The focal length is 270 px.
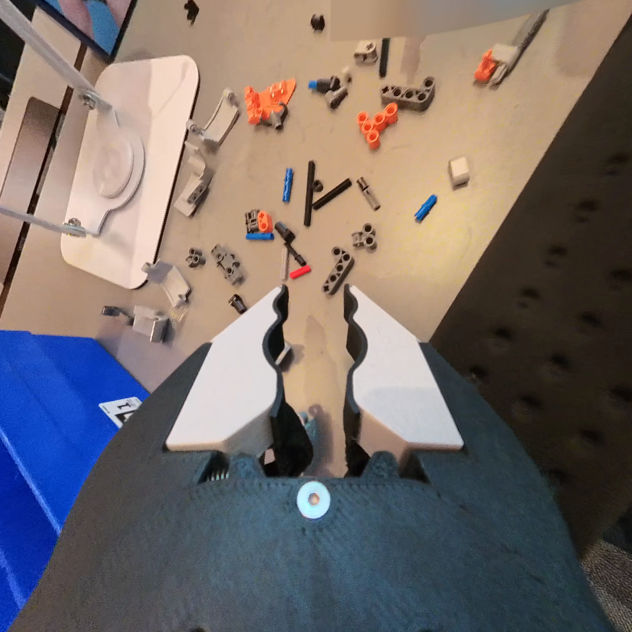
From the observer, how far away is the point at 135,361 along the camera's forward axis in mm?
260

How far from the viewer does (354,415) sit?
0.071m

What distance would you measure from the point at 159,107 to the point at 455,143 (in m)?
0.275

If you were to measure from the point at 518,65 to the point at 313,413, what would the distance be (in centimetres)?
23.8

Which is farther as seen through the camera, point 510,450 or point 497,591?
point 510,450

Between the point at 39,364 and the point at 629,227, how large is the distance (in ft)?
1.217

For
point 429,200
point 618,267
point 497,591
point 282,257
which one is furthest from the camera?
point 282,257

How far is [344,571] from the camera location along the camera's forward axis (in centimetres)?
4.1

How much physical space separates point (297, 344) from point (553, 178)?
165mm

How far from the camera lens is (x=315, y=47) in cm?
19.8

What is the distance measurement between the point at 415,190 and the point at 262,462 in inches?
7.34

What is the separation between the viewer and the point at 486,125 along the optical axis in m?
0.152

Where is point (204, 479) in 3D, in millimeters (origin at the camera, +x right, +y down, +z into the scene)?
(-24, 35, 57)

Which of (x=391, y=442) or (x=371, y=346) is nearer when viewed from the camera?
(x=391, y=442)

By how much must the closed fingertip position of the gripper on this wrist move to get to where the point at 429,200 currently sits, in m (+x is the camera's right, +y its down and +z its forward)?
(0.067, -0.052, 0.005)

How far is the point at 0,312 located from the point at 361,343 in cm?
54.8

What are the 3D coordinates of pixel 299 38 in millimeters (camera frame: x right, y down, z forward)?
(-13, -213, 204)

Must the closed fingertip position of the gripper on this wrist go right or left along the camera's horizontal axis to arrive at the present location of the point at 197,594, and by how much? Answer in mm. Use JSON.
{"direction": "left", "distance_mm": 18}

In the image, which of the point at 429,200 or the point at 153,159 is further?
the point at 153,159

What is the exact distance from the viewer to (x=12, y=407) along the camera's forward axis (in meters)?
0.162

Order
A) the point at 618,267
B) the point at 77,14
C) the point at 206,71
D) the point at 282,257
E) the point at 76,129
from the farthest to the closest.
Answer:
the point at 76,129 > the point at 77,14 > the point at 206,71 > the point at 282,257 > the point at 618,267

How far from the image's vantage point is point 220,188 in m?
0.228

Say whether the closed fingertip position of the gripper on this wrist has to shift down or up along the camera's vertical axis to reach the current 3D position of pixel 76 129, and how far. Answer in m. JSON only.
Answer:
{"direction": "up", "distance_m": 0.211}

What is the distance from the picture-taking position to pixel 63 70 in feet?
0.802

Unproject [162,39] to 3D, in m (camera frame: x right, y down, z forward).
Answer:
(-0.154, -0.278, 0.267)

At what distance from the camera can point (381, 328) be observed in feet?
0.328

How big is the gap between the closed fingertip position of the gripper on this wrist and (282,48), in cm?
20.6
